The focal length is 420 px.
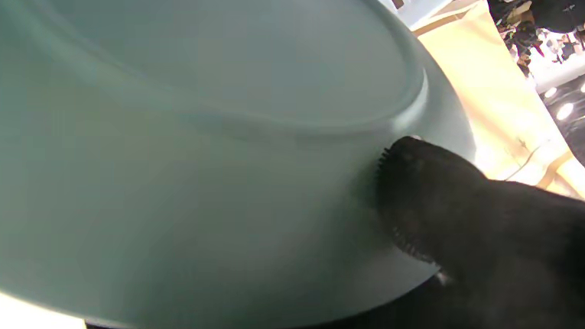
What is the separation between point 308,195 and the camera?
4.09 inches

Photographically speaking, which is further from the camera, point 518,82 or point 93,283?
point 518,82

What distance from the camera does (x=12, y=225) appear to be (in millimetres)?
85

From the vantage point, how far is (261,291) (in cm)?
9.0

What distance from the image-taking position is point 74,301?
3.13 inches

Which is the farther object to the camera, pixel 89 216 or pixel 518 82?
pixel 518 82

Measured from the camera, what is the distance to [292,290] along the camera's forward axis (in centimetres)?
9.2

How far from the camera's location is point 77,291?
3.16 inches

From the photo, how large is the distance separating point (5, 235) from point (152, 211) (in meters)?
0.025

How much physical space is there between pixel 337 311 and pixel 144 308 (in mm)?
39

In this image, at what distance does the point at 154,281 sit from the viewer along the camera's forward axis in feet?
0.279

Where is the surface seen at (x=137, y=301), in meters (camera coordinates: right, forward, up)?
(-0.029, 0.082, -0.026)

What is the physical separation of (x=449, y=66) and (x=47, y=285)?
880mm

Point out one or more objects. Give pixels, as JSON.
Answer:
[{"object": "plate", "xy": [146, 115]}]

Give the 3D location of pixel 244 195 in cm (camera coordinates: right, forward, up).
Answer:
(-1.1, 9.9, -0.7)

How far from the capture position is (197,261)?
0.293ft
